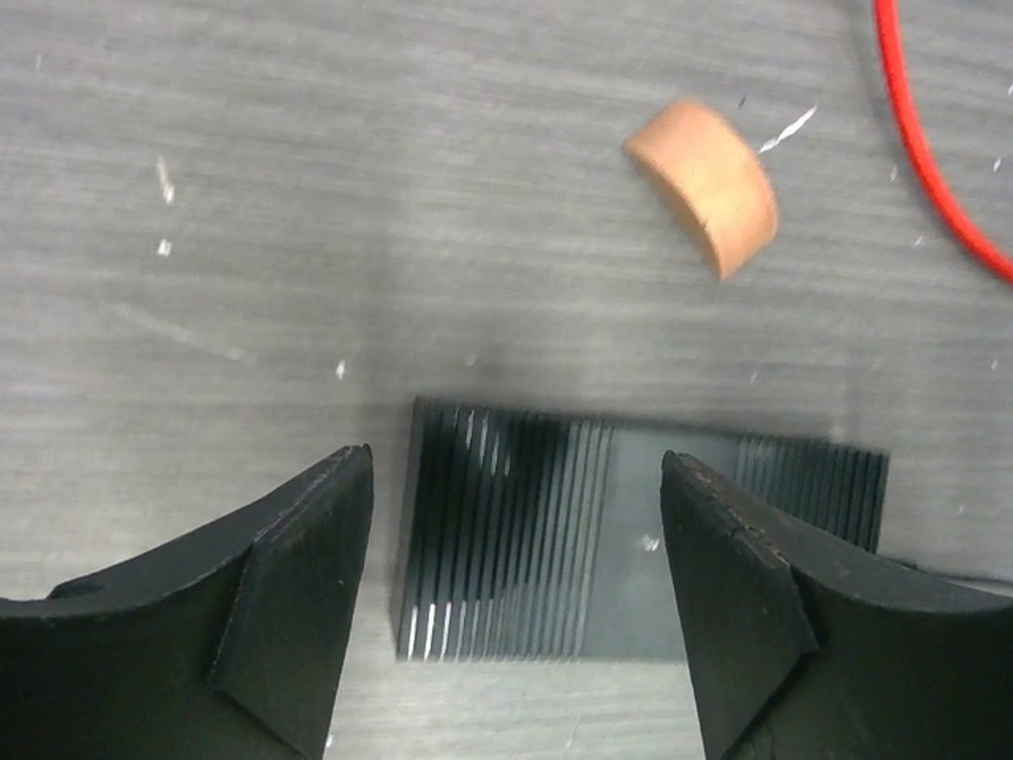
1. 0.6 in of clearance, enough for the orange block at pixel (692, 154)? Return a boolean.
False
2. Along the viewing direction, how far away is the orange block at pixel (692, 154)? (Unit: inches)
7.8 in.
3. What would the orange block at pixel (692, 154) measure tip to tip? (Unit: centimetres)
5.1 cm.
